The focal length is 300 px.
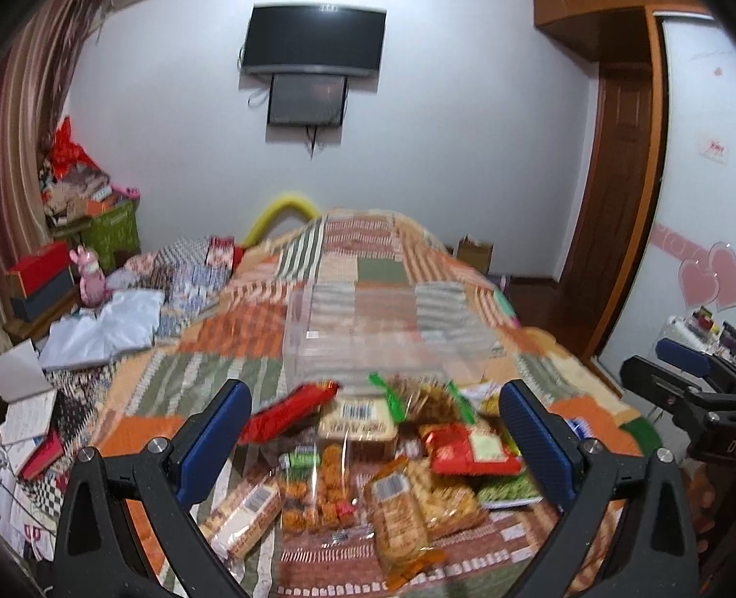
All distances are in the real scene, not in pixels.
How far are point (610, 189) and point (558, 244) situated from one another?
27.44 inches

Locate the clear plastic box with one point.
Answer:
[385,337]

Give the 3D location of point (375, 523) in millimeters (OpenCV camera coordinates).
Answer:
(4, 169, 178)

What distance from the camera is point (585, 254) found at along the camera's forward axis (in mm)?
1846

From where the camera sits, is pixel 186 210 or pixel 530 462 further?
pixel 186 210

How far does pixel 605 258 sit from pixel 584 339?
0.626 meters

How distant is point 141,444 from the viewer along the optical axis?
214 millimetres

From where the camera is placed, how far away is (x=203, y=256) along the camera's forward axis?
98.2 centimetres

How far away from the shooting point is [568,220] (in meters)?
1.998

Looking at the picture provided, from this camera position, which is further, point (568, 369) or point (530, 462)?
point (568, 369)

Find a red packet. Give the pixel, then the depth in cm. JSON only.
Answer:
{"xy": [288, 414], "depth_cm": 23.4}

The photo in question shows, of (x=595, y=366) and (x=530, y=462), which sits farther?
(x=595, y=366)

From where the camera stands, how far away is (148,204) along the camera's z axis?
138.7 cm

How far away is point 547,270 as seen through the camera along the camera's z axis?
7.271ft

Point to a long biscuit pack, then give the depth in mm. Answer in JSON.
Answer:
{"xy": [400, 513], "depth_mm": 172}

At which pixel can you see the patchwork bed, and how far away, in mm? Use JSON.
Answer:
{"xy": [200, 377], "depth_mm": 333}

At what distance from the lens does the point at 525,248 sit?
206.0 cm

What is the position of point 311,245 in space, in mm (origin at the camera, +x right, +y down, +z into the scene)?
(-144, -134, 736)

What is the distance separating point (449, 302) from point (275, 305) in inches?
13.42

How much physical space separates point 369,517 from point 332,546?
0.041 metres

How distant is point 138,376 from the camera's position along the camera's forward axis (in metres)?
0.309
